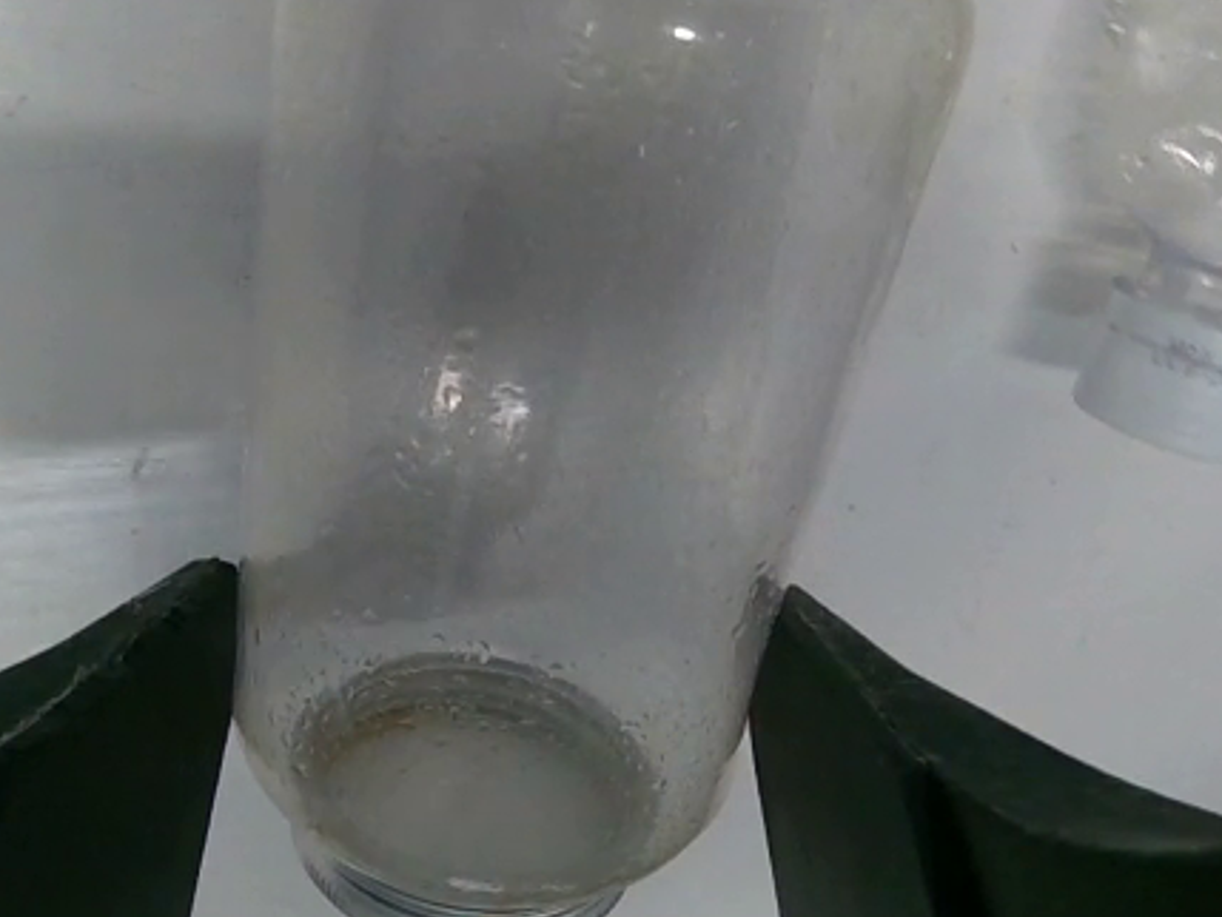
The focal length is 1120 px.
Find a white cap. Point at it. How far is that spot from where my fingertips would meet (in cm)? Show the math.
Where the fingertips would meet: at (495, 594), depth ≈ 14.9 cm
White cap: at (1197, 388), depth ≈ 17.6 cm
Ahead = object depth − fingertip depth = 17.6 − 14.9 = 2.7 cm
Right of the fingertips ≈ 11.0 cm
Down from the fingertips ≈ -2.9 cm
Distance = √(ahead² + right² + down²) = √(2.7² + 11.0² + (-2.9)²) = 11.7 cm
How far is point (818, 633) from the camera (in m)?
0.118
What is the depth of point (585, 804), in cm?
16.0
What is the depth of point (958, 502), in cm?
22.6
